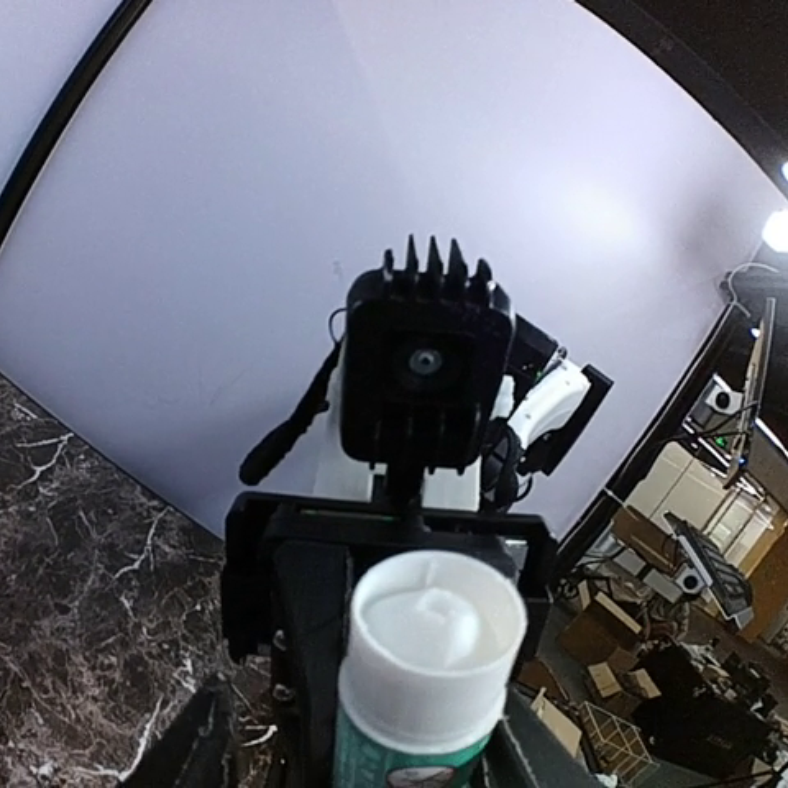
(1) Compute the up-down displacement of the small white cap at 437,616 from the gripper's pointing axis in the gripper frame. [cm]
Solution: up by 3.8 cm
(2) lateral offset of the small white cap at 437,616 from the gripper fingers? [cm]
Solution: right by 0.9 cm
